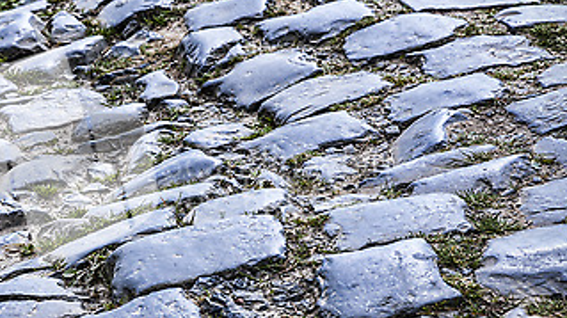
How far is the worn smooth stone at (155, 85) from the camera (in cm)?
374.5
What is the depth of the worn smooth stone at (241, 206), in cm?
278.9
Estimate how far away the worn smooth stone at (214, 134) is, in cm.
329.9
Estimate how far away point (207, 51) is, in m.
3.88
